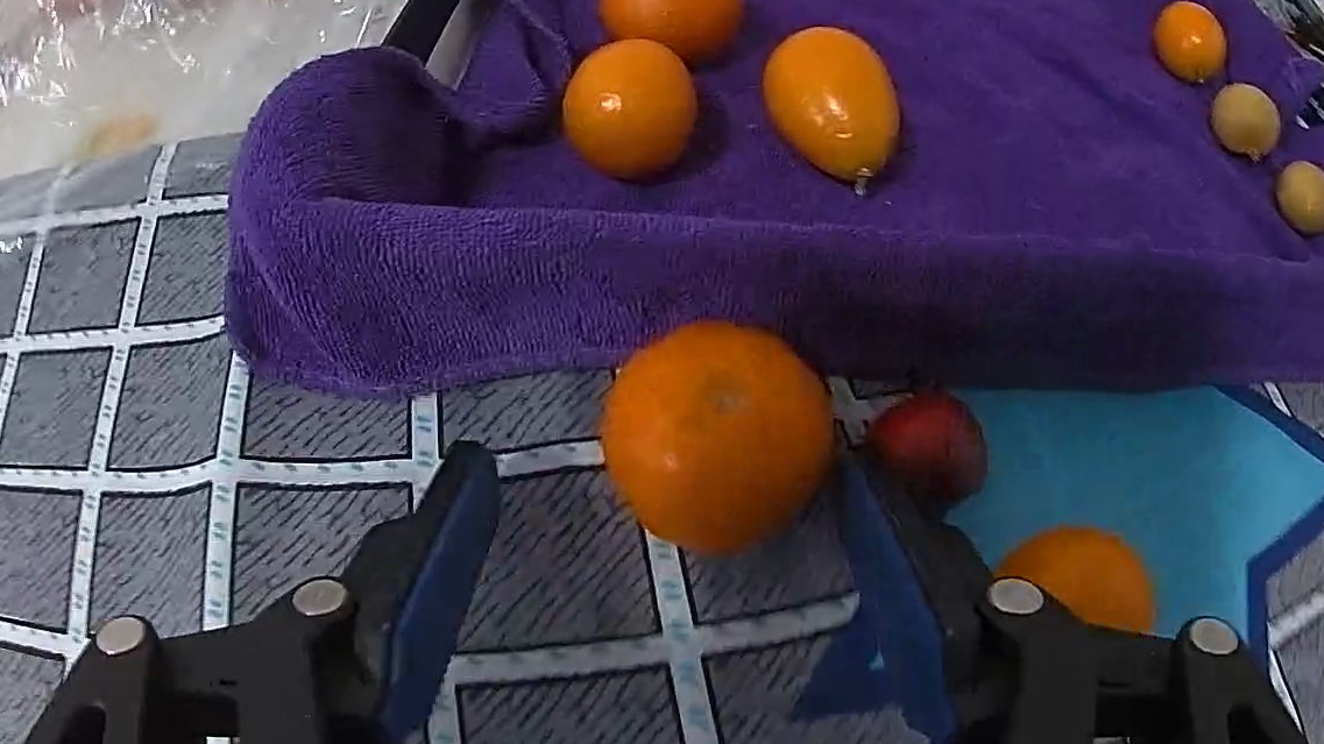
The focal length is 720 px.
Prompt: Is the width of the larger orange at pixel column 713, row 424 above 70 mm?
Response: no

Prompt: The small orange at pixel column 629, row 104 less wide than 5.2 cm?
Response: yes

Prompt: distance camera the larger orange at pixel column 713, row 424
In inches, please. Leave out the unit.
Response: 4.2

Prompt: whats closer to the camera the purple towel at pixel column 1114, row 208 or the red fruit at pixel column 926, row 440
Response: red fruit

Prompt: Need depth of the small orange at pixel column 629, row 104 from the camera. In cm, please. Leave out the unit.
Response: 15.5

